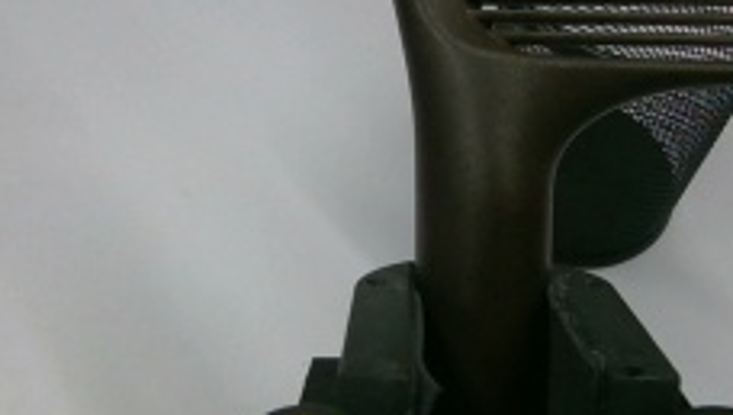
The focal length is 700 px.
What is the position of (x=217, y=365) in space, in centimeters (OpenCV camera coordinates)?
(-4.9, 5.2, 23.1)

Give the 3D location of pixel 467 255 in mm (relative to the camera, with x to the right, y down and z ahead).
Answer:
(12, 6, 83)

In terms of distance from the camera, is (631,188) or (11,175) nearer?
(631,188)

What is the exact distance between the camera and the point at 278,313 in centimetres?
24.2

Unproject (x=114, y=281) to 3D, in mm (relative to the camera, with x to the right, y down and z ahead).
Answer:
(-88, 26, 249)

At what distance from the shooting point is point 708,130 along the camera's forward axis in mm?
203

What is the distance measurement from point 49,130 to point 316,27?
12.0 centimetres

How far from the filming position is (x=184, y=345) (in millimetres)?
235

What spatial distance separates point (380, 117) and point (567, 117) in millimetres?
218

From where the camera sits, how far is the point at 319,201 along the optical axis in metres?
0.27

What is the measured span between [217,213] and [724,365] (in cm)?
19.0

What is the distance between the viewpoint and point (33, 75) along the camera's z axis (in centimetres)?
30.8

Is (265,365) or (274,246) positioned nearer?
(265,365)

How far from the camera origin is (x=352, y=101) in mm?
300

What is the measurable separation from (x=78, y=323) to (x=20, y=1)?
0.17 metres

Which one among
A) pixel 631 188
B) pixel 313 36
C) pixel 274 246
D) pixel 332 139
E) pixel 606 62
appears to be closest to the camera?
pixel 606 62

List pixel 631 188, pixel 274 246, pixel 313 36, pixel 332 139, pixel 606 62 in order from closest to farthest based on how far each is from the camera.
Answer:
pixel 606 62 → pixel 631 188 → pixel 274 246 → pixel 332 139 → pixel 313 36

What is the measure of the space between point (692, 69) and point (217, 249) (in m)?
0.20

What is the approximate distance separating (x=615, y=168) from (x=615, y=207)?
0.02 m

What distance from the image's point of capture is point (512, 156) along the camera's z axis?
0.08 metres

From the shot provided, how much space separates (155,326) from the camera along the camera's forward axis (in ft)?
0.79

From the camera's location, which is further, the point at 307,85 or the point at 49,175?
the point at 307,85

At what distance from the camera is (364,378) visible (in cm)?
7.1
